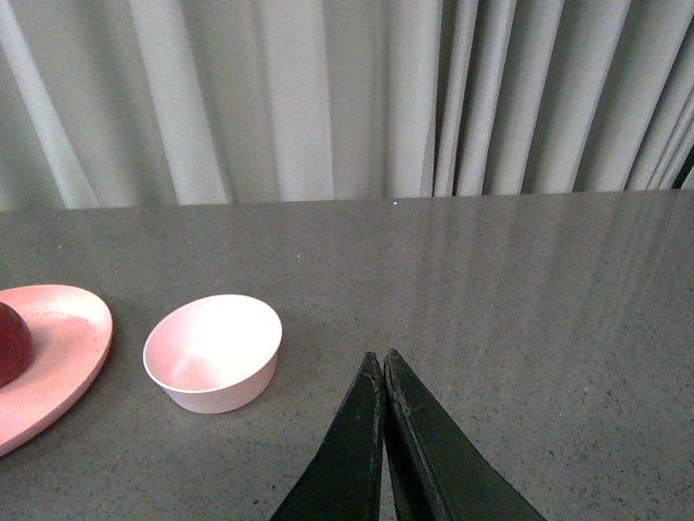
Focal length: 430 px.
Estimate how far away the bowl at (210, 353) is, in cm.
39.4
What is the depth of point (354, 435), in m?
0.071
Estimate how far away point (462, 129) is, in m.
0.674
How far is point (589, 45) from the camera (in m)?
0.593
